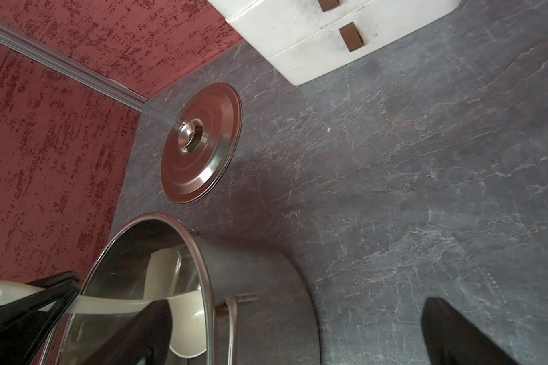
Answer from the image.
In the pointing direction, the distance still to close between the jaws and the steel pot at pixel (x=261, y=318) is 4 inches.
With the gripper as reference, the steel pot at pixel (x=261, y=318) sits to the left.
